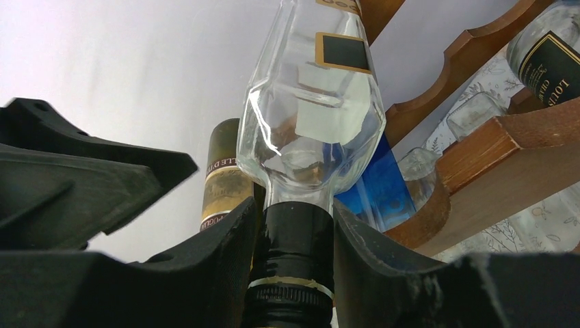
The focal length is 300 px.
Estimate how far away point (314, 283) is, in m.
0.097
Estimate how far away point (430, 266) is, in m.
0.067
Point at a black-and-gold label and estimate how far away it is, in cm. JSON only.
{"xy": [548, 72], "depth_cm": 25.4}
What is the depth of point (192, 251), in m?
0.081
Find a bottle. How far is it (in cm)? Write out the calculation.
Location: (312, 122)
Edge pixels: (237, 151), (359, 176)
Size in the image = √((359 - 237)² + (176 - 151)²) = 125 px
Physical size ≈ 5.5 cm
Depth = focal length × physical size / size in the image = 300 × 5.5 / 125 = 13.2 cm
